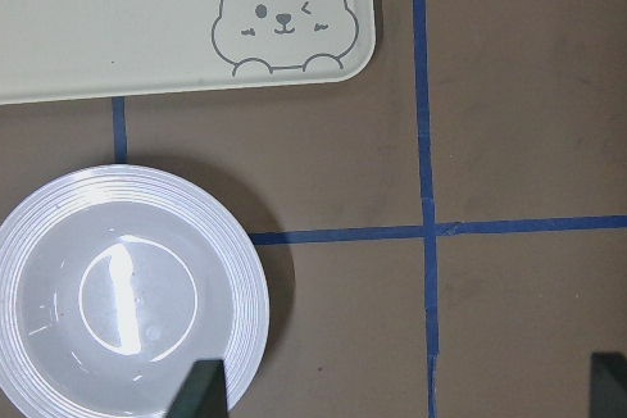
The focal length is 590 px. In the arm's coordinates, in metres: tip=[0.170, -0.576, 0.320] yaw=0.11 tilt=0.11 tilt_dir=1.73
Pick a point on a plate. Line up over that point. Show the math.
Plate: at (122, 276)
Spot straight below the gripper: (379, 233)
Offset right in the image ≈ -0.207 m
Offset up in the image ≈ -0.031 m
Image right, in the arm's axes = (cos(yaw), sin(yaw)) = (cos(0.11), sin(0.11)) = (0.994, 0.110)
Image up, in the arm's axes = (-sin(yaw), cos(yaw)) = (-0.110, 0.994)
Move = offset right × image right + offset up × image up = -0.207 × (0.994, 0.110) + (-0.031) × (-0.110, 0.994) = (-0.202, -0.054) m
New position = tip + move = (0.170, -0.576) + (-0.202, -0.054) = (-0.032, -0.630) m
Length of the move = √((-0.202)² + (-0.054)²) = 0.209 m
Lined up already (within 0.02 m)? 0.209 ≥ 0.02, so no
